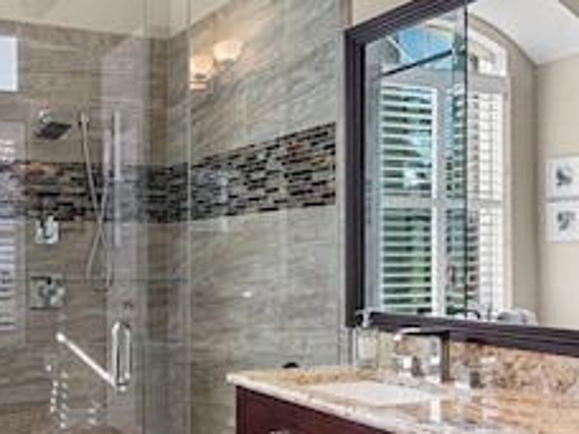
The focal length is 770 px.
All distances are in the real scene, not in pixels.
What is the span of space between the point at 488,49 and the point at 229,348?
154 centimetres

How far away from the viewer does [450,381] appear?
2.40 metres

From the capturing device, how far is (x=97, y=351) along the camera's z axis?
10.7 ft

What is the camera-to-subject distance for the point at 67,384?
10.8 ft

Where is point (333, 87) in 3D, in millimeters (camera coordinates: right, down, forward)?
(139, -478, 3005)

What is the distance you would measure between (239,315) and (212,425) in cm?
48

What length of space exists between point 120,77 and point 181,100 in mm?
311

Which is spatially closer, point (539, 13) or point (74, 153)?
point (539, 13)

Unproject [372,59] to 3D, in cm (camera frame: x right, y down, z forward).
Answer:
(26, -54, 284)

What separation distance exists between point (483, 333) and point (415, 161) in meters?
0.60

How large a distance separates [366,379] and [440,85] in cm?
93

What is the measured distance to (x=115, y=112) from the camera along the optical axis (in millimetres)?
3351

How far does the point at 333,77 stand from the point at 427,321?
0.99 metres

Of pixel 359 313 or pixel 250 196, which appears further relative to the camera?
pixel 250 196

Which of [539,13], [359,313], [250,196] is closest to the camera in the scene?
[539,13]

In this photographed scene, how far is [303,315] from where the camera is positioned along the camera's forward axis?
10.1 ft

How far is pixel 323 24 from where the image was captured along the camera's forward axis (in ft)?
10.0

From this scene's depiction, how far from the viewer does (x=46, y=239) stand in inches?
129

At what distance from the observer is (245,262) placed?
3.28 meters

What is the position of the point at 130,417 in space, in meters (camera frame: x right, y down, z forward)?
(-0.69, 0.87, 3.25)

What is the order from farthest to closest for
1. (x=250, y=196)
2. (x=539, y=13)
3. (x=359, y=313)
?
(x=250, y=196) > (x=359, y=313) > (x=539, y=13)

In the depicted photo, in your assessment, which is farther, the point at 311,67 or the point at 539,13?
the point at 311,67

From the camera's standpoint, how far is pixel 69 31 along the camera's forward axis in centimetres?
330
